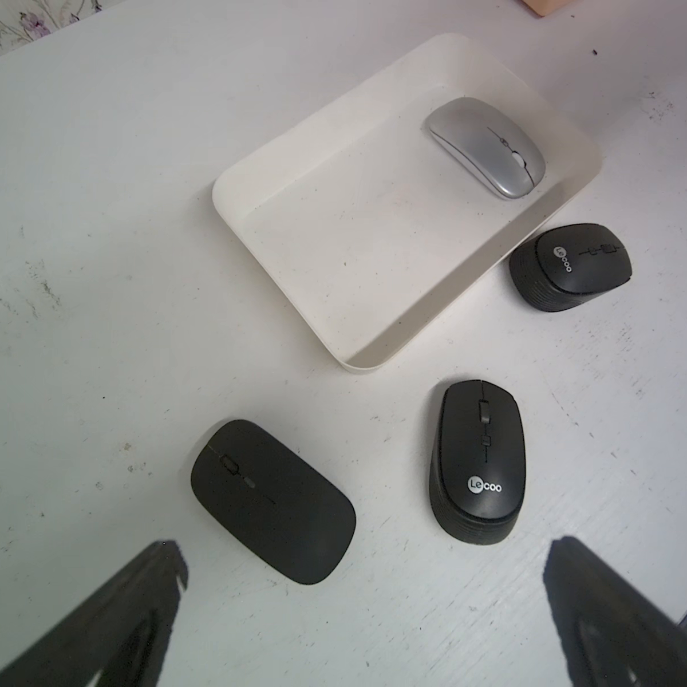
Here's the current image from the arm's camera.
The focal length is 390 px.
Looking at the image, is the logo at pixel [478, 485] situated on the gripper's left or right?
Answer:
Right
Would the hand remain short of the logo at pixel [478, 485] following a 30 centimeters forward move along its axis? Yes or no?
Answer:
No
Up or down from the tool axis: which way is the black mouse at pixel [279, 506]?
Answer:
Down
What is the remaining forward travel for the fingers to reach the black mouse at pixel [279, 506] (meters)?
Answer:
0.107 meters
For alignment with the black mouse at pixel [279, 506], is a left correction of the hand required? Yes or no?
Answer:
Yes
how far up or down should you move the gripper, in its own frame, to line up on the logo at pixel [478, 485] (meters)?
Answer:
Down 0.094 meters
